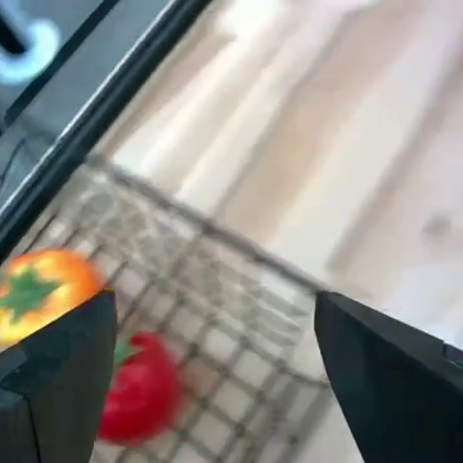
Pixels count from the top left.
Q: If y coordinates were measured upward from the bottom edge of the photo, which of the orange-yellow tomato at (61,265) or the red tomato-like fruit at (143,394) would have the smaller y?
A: the red tomato-like fruit
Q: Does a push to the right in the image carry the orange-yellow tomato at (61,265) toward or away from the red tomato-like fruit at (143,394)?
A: toward
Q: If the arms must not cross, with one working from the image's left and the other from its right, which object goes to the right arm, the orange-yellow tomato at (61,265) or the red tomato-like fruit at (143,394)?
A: the red tomato-like fruit
